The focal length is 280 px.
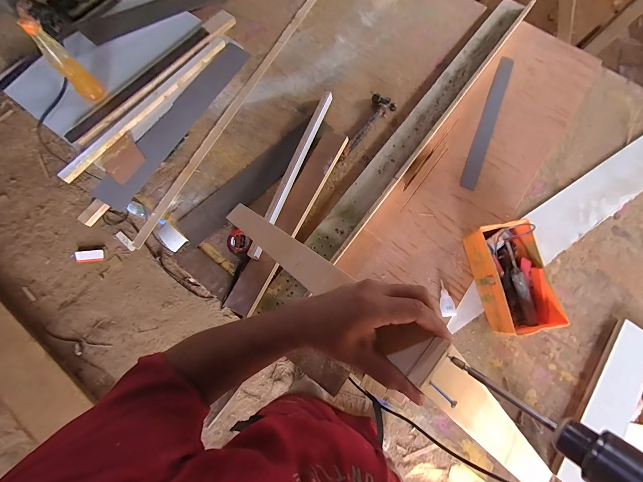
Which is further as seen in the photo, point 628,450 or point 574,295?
point 574,295

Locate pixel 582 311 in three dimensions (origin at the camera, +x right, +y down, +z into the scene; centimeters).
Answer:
(61.4, 16.5, 66.8)

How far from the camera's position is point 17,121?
183.0 centimetres

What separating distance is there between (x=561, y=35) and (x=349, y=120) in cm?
169.1

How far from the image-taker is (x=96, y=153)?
0.728 meters

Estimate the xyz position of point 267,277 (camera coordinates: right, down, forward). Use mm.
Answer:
(-123, 85, 655)

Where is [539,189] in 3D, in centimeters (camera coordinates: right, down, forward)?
(58.6, -13.9, 76.5)

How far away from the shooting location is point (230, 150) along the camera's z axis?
79.1 centimetres

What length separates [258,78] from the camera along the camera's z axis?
33.92 inches

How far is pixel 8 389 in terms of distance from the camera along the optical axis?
1315 mm

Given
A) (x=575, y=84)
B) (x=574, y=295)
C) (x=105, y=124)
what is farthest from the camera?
(x=575, y=84)

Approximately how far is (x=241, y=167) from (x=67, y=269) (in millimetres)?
1371

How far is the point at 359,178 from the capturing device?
2.460ft

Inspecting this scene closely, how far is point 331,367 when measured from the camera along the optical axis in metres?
0.636

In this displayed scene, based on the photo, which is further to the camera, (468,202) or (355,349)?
(468,202)

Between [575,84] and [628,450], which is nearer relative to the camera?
[628,450]

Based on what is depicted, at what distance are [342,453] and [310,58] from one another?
996 millimetres

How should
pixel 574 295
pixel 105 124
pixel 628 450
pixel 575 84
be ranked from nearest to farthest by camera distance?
pixel 628 450 < pixel 574 295 < pixel 105 124 < pixel 575 84

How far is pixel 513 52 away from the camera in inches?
35.78

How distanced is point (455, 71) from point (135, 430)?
1.079 meters

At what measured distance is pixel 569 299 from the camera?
680mm

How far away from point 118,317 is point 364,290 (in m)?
1.631

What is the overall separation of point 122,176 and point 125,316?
101.8 centimetres
